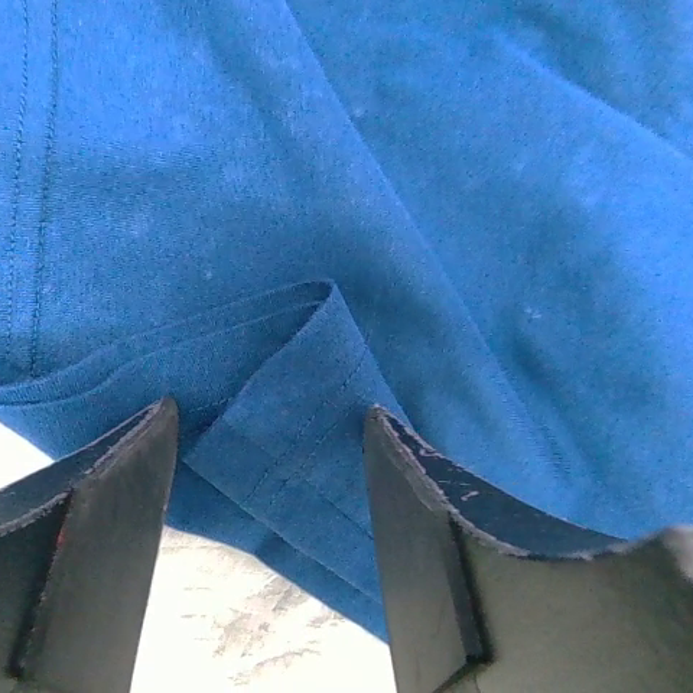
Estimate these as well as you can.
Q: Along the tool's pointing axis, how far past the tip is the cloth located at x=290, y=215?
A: 0.035 m.
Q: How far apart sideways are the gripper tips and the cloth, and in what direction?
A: 0.005 m to the right.
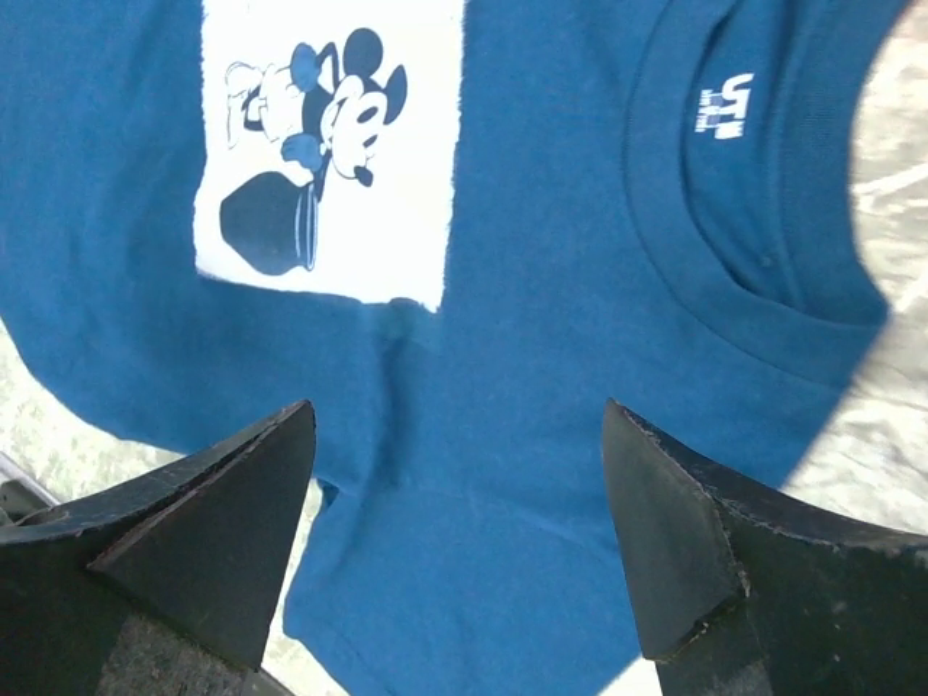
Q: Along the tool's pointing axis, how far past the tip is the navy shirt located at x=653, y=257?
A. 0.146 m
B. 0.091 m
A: B
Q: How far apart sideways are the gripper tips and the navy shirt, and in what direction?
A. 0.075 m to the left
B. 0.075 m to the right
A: B
